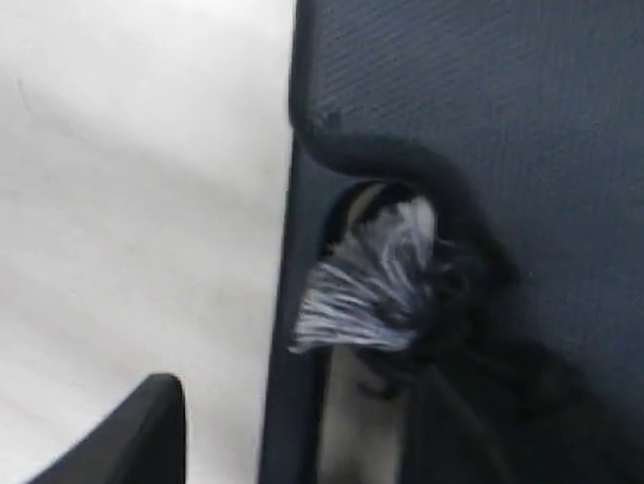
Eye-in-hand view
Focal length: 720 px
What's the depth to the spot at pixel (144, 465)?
Roughly 8.9 centimeters.
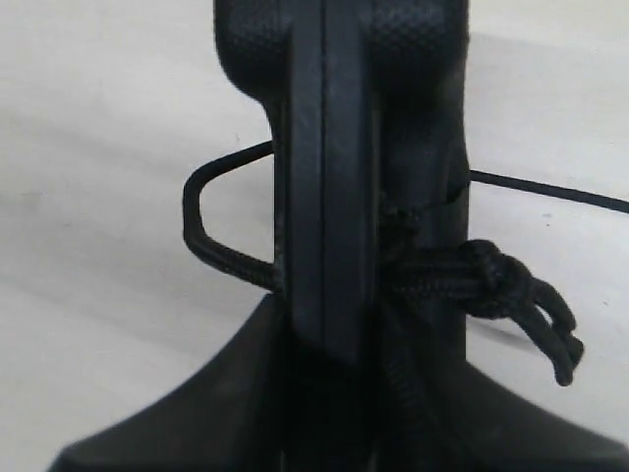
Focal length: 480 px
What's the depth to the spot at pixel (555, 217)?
Roughly 29.1 centimeters.
